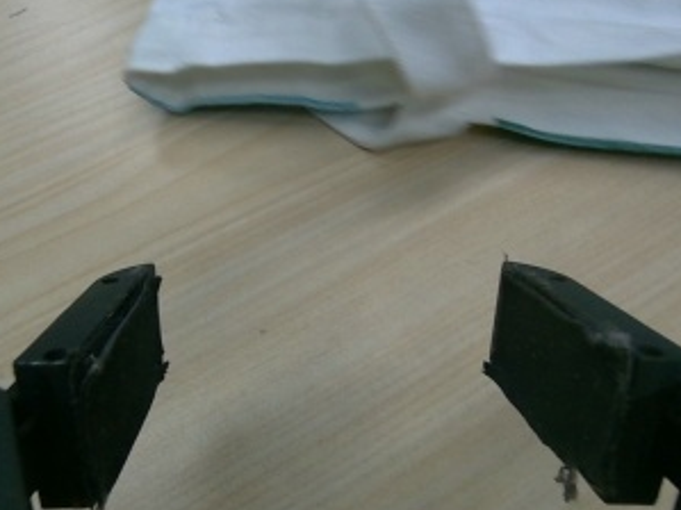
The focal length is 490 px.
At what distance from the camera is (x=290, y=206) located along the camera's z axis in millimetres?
164

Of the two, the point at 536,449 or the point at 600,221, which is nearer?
the point at 536,449

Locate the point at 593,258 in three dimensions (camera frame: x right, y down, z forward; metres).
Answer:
(0.075, 0.001, 0.157)

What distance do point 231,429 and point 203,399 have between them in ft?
0.037

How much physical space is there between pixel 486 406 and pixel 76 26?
22.8 centimetres

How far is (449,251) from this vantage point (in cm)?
15.7

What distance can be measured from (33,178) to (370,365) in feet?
0.446

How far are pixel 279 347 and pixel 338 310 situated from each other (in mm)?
20

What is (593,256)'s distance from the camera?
0.158 metres

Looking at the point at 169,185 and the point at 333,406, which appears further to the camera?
the point at 169,185

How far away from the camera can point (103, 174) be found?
16.9 cm

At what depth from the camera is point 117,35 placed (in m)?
0.209

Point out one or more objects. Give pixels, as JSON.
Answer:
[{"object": "close-up tote bag", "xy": [490, 53]}]

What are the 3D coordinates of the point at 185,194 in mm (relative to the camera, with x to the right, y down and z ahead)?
(-54, -21, 165)

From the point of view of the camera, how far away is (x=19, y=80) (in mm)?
193

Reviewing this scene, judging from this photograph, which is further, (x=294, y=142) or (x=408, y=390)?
(x=294, y=142)

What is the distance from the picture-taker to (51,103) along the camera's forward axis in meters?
0.187

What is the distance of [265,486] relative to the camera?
121 mm
